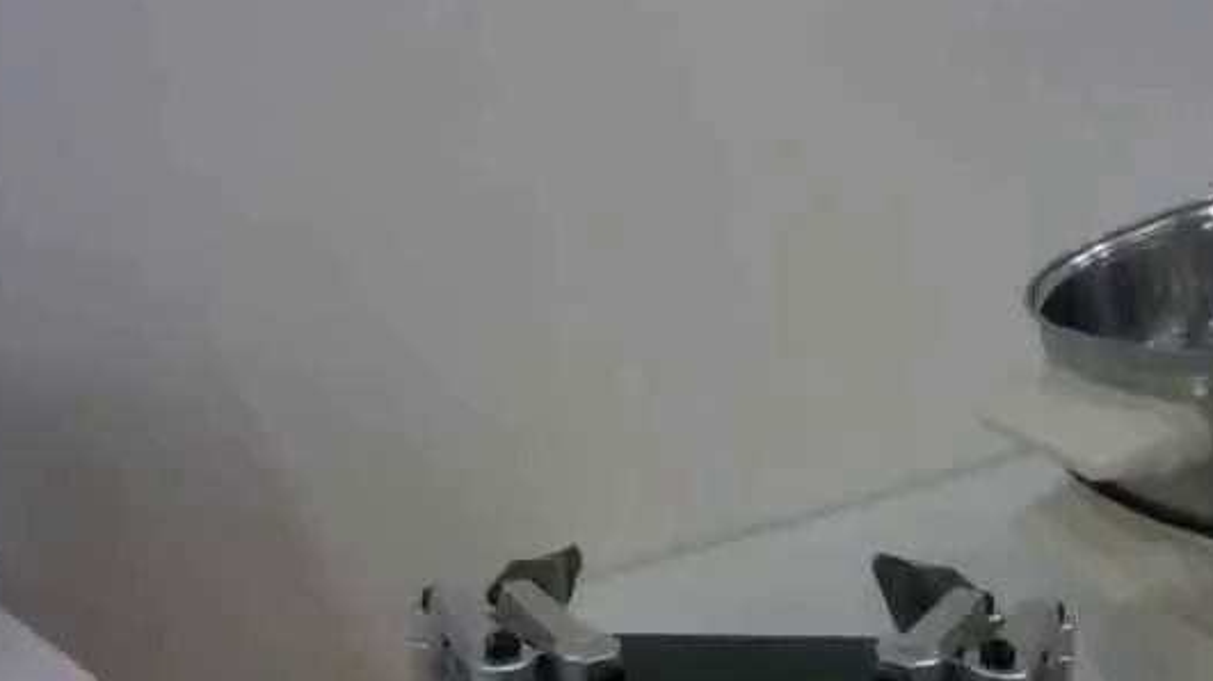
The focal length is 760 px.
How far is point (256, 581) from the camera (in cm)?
71.8
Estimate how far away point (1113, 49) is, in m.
0.57
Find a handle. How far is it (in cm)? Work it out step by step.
Location: (1115, 433)
Endpoints: (990, 401), (1202, 458)
Size in pixels = √((1202 - 990)² + (458 - 401)²) = 220 px
Physical size ≈ 8.0 cm
Distance = focal length × physical size / size in pixels = 760 × 8.0 / 220 = 27.6 cm
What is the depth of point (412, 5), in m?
0.56
